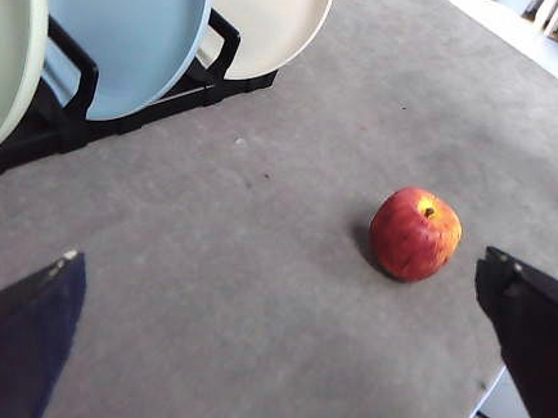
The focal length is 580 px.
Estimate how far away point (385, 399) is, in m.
0.419
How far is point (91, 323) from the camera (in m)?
0.386
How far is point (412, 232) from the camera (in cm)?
46.6
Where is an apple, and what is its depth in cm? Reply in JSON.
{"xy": [413, 228], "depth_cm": 46.7}
